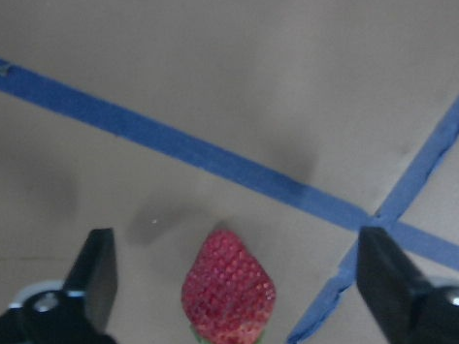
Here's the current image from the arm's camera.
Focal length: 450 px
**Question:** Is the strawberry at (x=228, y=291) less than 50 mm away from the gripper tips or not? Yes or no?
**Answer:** Yes.

